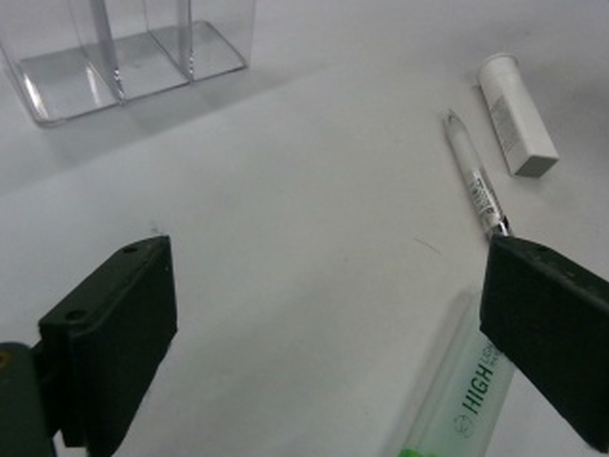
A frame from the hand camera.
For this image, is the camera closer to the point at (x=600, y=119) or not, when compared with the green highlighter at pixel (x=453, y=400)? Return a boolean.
False
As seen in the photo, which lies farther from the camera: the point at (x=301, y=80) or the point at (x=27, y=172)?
The point at (x=301, y=80) is the farther one.
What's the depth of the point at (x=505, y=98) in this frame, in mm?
About 259 mm from the camera.
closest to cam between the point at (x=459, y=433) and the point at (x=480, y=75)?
The point at (x=459, y=433) sits closer.
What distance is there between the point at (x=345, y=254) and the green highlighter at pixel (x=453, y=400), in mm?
Roughly 75 mm.
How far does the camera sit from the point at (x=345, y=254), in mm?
I'd estimate 194 mm.
